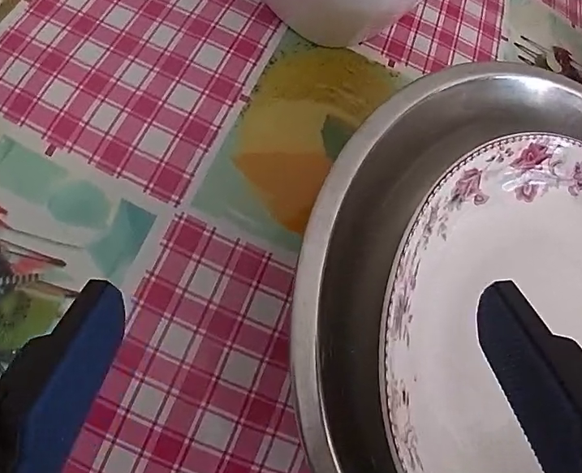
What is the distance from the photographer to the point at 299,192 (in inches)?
8.38

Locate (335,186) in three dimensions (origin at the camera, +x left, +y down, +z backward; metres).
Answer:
(-0.014, -0.015, -0.151)

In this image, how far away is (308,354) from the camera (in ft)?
0.430

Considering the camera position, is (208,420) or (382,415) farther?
(208,420)

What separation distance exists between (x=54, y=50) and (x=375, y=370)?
19.6 centimetres

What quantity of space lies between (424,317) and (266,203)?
3.19 inches

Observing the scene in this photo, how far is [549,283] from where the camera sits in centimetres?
19.6

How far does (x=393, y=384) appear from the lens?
0.468 ft

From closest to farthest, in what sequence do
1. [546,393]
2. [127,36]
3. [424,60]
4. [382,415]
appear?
[546,393] → [382,415] → [127,36] → [424,60]

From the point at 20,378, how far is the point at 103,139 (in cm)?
14.5

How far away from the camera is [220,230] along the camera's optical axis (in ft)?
0.656

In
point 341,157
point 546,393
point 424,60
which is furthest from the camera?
point 424,60

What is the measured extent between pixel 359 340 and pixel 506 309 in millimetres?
52

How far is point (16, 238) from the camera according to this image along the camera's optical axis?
17.8 cm

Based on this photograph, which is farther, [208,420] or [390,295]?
[208,420]

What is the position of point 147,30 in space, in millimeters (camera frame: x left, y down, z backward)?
(71, -98, -220)

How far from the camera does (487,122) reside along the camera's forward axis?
0.183 meters

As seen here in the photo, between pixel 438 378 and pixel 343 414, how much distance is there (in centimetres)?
4.9

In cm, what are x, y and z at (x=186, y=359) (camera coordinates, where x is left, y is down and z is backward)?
(3.9, 4.7, -18.1)

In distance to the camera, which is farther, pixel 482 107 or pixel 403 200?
pixel 482 107

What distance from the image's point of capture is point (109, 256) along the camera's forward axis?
18.6 cm

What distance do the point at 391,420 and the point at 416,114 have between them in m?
0.105

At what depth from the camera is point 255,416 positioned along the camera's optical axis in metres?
0.179
